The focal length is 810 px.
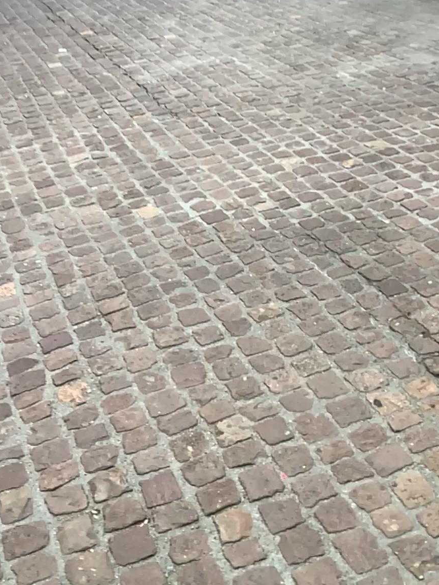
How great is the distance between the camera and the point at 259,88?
15.3 feet

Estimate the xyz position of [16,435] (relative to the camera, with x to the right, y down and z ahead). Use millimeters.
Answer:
(-555, 387, 2270)

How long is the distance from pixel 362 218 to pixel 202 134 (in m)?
1.28

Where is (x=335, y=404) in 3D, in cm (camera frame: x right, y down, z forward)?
(32, 30, 223)

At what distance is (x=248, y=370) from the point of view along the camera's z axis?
7.87ft

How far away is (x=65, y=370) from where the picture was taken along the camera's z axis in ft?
8.19

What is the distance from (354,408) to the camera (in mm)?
2209

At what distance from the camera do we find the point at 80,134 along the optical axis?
430 centimetres

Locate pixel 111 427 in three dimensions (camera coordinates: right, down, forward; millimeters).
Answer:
(-294, 364, 2247)

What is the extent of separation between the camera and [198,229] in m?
3.21

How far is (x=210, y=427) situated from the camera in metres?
2.20

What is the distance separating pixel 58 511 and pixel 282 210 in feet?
5.45

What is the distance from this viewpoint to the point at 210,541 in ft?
6.13

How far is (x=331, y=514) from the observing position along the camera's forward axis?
6.22ft

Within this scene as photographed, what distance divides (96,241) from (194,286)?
0.59m
